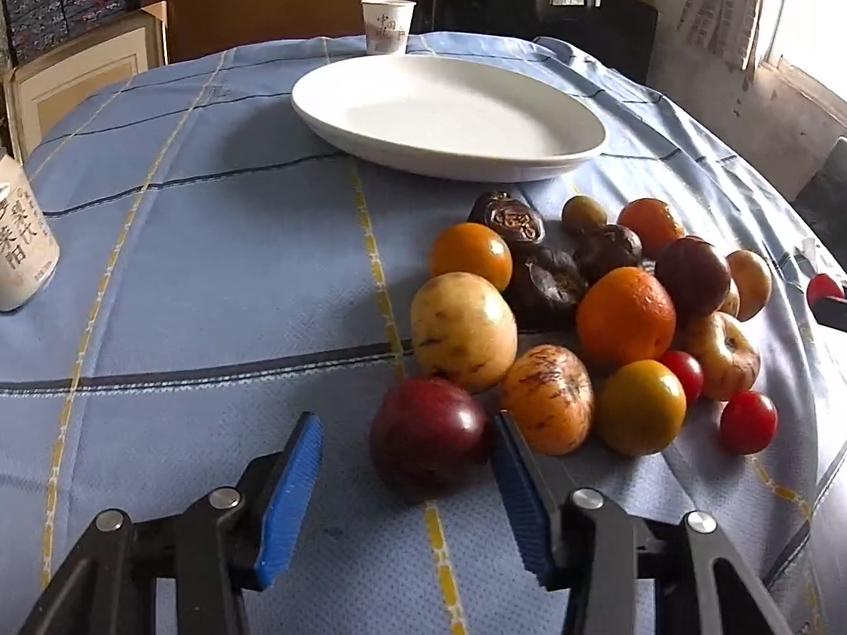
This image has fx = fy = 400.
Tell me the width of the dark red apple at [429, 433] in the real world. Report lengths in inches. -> Roughly 1.4 in.
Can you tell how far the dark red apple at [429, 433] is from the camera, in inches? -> Roughly 4.4 in.
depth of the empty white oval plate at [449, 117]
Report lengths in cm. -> Roughly 32.1 cm.
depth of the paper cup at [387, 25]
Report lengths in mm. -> Roughly 426 mm.
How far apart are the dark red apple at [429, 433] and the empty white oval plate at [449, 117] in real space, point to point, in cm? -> Roughly 30.0 cm.
